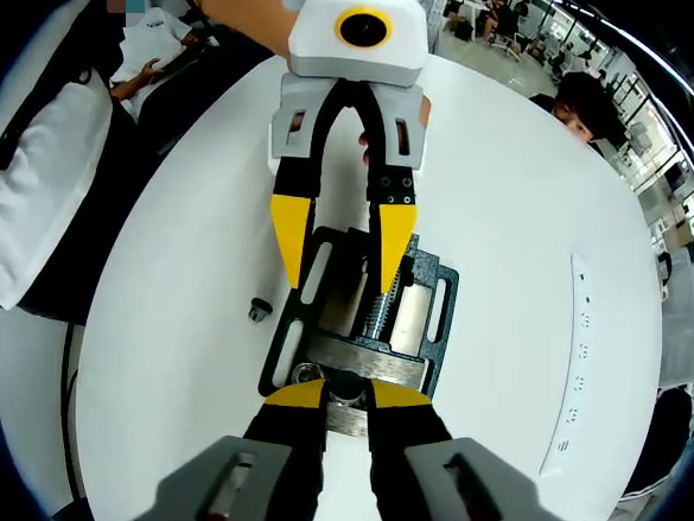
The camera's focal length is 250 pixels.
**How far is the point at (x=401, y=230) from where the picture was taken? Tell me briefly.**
Looking through the camera, the point at (x=401, y=230) is about 13.2 centimeters away.

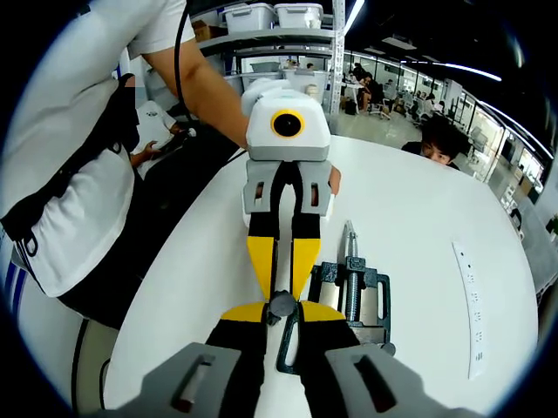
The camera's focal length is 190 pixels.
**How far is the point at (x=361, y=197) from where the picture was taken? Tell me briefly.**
Looking through the camera, the point at (x=361, y=197) is about 36.3 centimeters away.

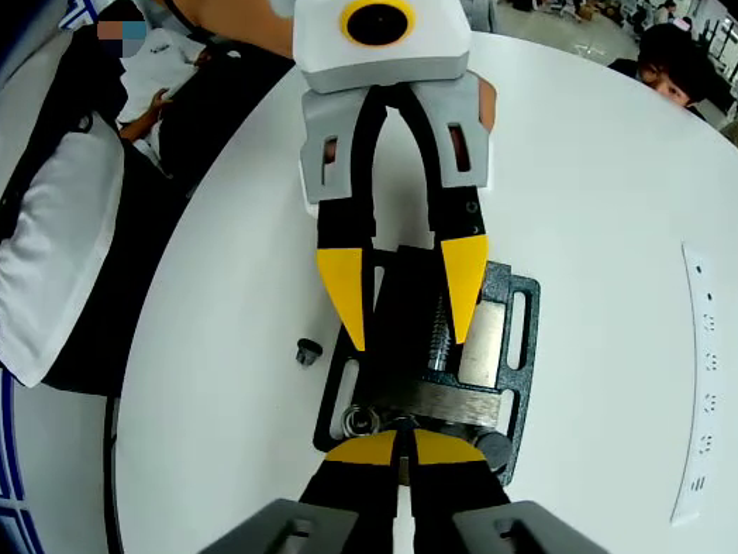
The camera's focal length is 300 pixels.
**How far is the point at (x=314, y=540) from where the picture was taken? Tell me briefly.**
Looking through the camera, the point at (x=314, y=540) is about 4.4 centimeters away.

